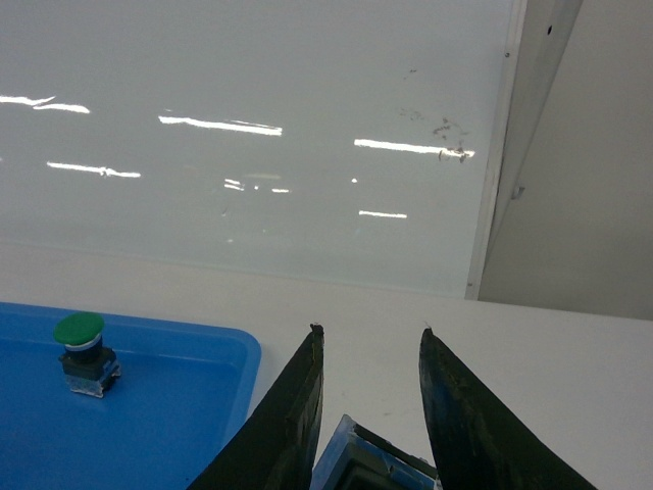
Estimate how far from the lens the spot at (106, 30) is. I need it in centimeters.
Close to 52.3 cm.
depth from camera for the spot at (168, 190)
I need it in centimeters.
I'd estimate 57.0 cm.
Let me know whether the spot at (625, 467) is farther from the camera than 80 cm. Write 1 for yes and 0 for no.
0
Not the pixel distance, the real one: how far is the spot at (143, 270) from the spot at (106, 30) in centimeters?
Roughly 31.1 cm.
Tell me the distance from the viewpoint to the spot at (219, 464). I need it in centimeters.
6.3 cm from the camera.
